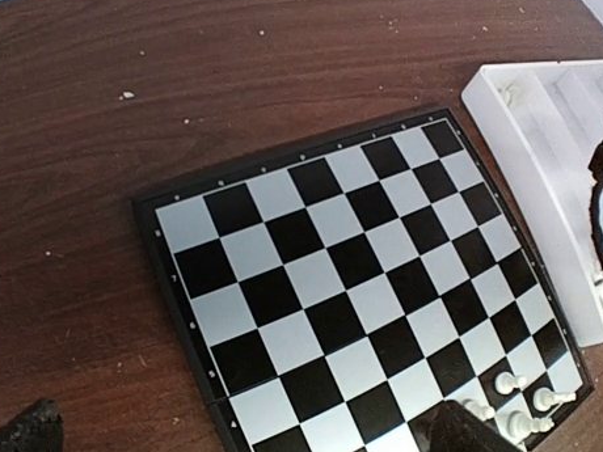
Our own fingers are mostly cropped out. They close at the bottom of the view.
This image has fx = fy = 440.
### Where along the depth axis is the board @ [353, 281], counting from the camera?
Approx. 28.1 centimeters

### Can you see if the white pawn @ [507, 383] is left of the fingertips? Reply YES or NO.
NO

### Could you work out how far sideways the hand has to go to line up with the board?
Right: 6.9 centimeters

### Would the hand remain short of the white pawn @ [507, 383] following a 16 centimeters forward move along its axis? Reply YES or NO.
NO

